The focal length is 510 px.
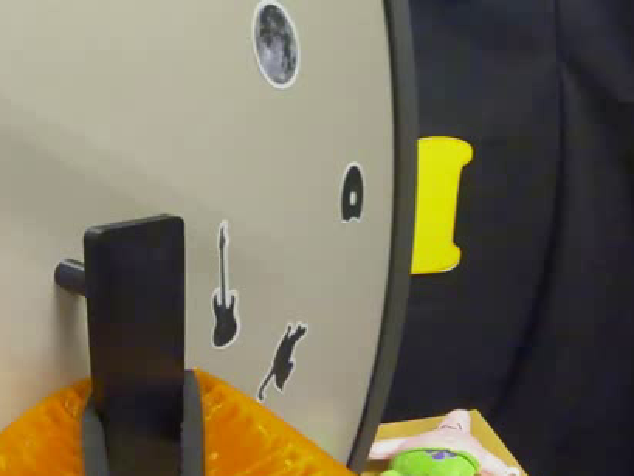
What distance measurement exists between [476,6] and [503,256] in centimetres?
69.0

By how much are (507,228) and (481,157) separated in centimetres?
22.1

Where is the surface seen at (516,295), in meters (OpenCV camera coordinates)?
(0.553, 0.192, 1.308)

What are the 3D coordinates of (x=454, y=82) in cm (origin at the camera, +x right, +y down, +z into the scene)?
(34.1, -38.7, 111.4)

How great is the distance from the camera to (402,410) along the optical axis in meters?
1.327

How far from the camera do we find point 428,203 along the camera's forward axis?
1.167 metres

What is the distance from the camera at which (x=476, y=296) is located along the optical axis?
1274 millimetres

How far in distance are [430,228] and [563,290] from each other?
46.2 cm

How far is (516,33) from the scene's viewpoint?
3.654ft

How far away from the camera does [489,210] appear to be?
47.91 inches

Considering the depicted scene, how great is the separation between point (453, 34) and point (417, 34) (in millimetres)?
96

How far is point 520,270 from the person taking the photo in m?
1.287

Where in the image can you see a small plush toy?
(442, 459)

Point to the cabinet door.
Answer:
(135, 90)

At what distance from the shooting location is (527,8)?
3.601ft

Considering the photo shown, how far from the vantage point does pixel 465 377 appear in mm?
1350
